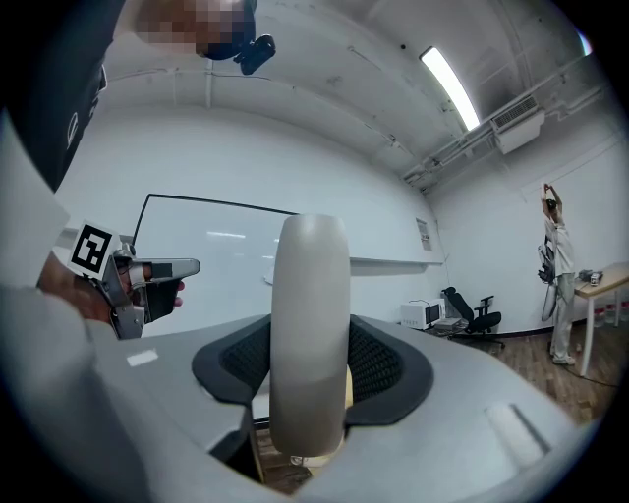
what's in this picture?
A fisheye view past grey gripper jaws with a pale rounded upright object in the middle, a person on the left holding a device with a black-and-white square marker, and another person standing on the right.
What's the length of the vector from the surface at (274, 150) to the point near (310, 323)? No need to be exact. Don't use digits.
Five feet.
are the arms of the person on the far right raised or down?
raised overhead
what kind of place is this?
It's an indoor room with white walls and a wood-look floor.
